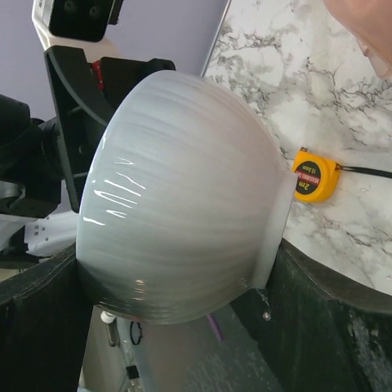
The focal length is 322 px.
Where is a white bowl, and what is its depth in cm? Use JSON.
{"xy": [170, 220], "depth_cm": 9.9}
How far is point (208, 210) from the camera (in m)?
0.102
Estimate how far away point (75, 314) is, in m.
0.108
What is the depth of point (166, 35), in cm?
63.2
